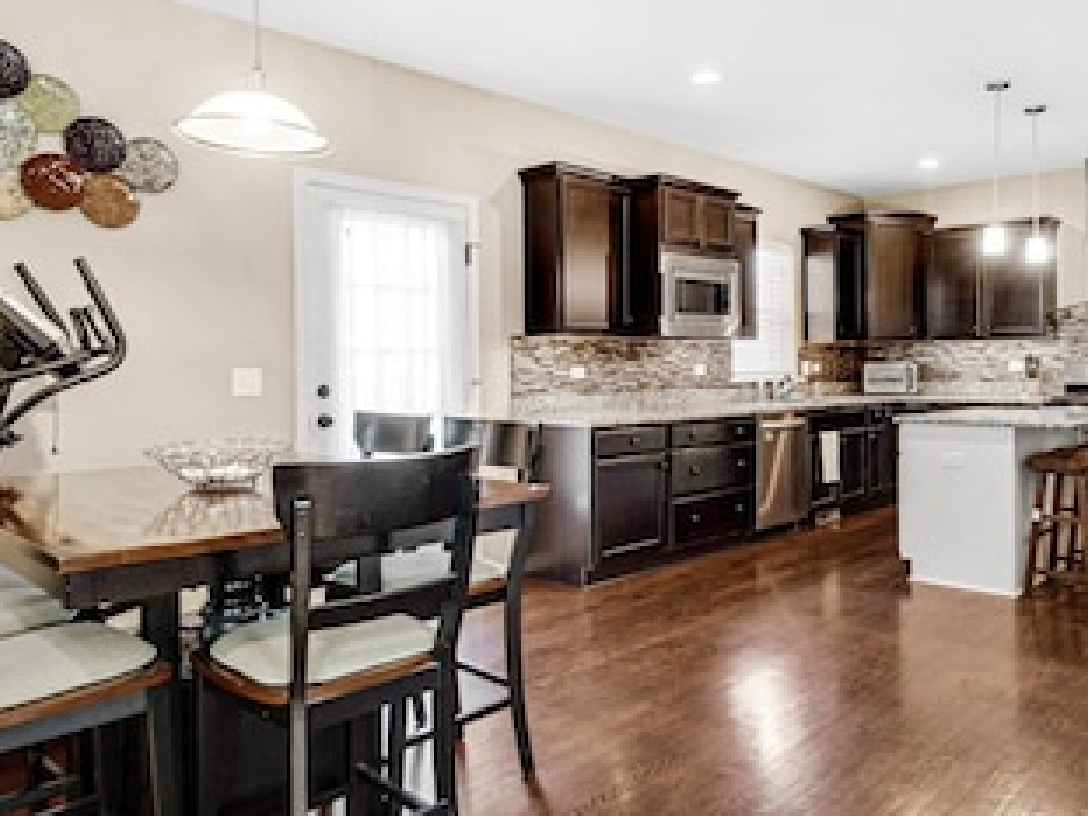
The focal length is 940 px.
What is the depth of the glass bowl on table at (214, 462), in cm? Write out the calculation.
Opposite edges: (145, 454), (281, 454)
True size ~ 36.2 cm
Size in pixels = 281 - 145 = 136 px
Depth = focal length * true size / size in pixels = 940 * 36.2 / 136 = 250.2 cm
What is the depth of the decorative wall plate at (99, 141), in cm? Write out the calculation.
Opposite edges: (63, 144), (128, 144)
True size ~ 25.2 cm
Size in pixels = 128 - 63 = 65 px
Depth = focal length * true size / size in pixels = 940 * 25.2 / 65 = 364.4 cm
